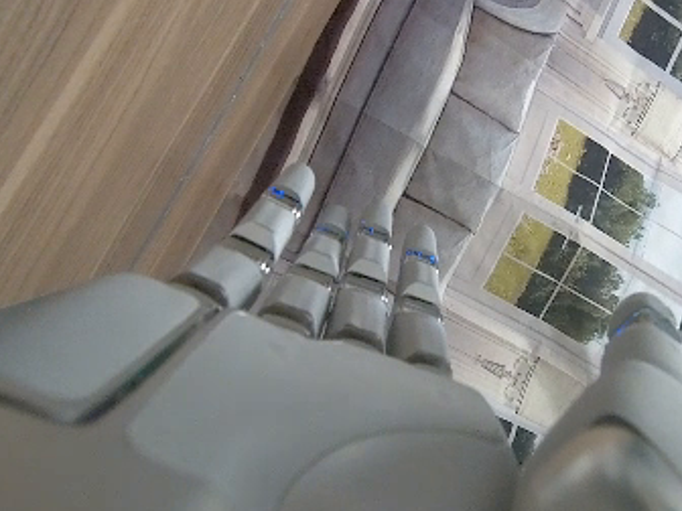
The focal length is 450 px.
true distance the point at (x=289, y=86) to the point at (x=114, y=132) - 46.3 cm
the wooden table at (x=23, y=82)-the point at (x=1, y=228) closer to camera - the wooden table at (x=23, y=82)
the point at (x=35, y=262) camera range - 33.9 cm
